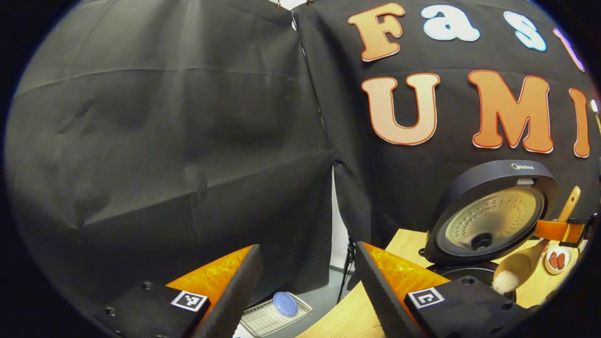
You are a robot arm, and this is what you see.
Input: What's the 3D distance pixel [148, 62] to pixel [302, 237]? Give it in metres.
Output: 0.989 metres.
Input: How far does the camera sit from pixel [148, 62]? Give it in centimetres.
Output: 35.6 centimetres.
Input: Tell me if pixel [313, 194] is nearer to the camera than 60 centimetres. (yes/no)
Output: No.
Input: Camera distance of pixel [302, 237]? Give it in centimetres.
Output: 91.4 centimetres.
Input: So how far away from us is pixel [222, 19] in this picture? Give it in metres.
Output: 0.535 metres.
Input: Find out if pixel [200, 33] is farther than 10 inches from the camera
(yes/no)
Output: Yes.
